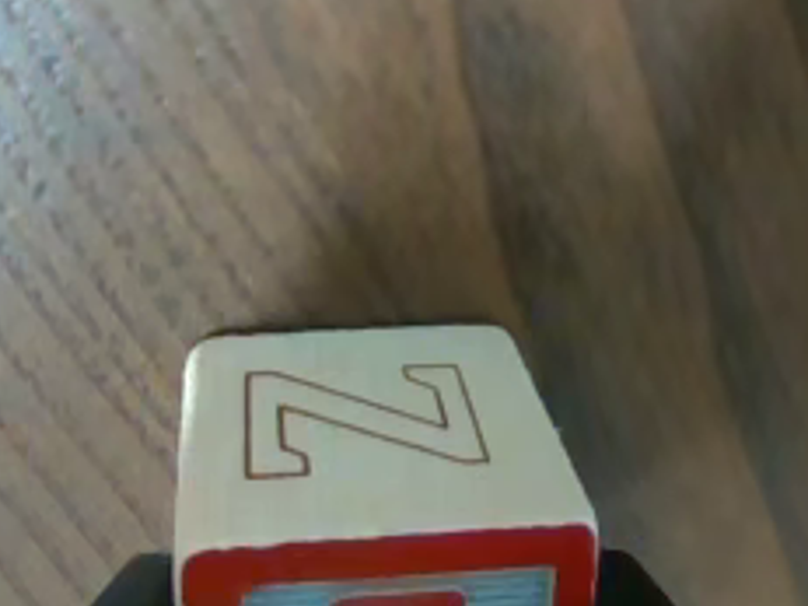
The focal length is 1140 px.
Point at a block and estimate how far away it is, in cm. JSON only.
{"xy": [383, 506], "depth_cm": 8.1}
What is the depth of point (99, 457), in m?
0.110
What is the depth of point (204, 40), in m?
0.097
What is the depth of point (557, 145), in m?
0.105
